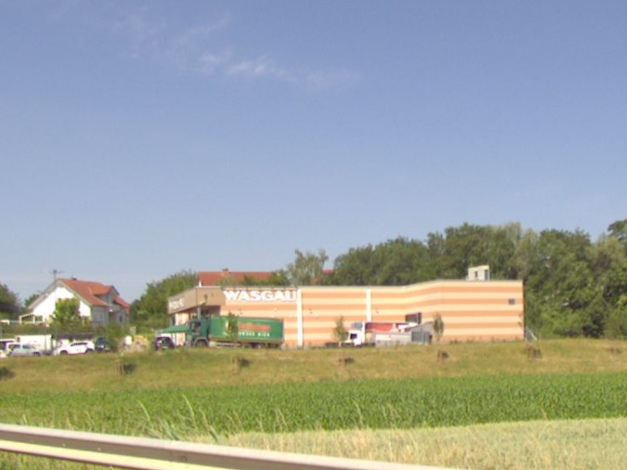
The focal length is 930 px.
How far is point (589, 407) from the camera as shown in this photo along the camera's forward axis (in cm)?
4109

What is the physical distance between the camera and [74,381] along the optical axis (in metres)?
77.5

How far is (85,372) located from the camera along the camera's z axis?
79.1 metres

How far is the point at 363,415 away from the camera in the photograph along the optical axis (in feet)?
128

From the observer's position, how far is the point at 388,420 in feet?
119

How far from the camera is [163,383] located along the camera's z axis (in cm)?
7865
